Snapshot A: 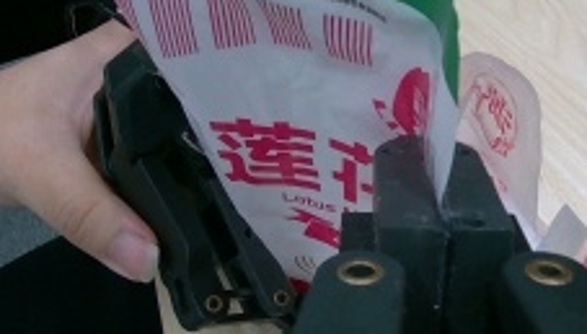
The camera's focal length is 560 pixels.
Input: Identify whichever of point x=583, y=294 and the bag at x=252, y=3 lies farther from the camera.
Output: bag at x=252, y=3
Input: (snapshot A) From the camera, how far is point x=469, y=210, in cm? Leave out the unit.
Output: 8.2
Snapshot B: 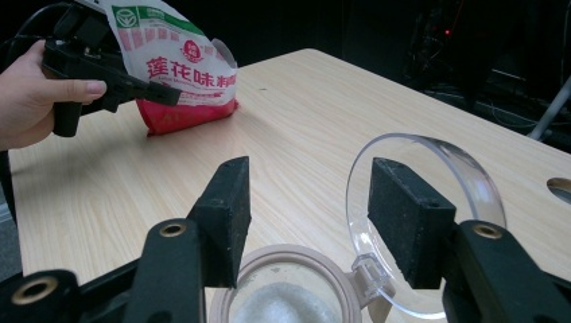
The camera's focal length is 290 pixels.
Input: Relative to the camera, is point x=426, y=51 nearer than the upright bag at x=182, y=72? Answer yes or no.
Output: no
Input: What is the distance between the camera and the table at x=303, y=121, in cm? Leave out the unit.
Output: 45.8
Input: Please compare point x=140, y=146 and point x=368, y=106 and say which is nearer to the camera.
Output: point x=140, y=146
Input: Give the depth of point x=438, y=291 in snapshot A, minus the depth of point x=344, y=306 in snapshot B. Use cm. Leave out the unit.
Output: -7.7
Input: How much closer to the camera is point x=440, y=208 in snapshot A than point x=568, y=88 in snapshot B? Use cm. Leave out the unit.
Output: 113.8
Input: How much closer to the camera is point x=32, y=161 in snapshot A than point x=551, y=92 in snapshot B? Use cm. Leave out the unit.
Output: 131.2
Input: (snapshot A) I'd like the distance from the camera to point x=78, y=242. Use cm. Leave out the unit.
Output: 19.8
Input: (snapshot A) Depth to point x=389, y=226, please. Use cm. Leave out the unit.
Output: 7.9
